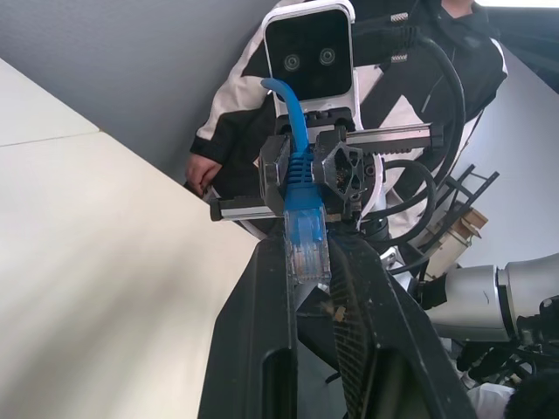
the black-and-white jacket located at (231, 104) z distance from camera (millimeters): 806
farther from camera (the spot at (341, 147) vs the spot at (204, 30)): spot at (204, 30)
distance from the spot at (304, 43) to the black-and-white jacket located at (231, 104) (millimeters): 671
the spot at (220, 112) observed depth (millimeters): 813
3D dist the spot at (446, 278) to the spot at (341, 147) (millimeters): 252
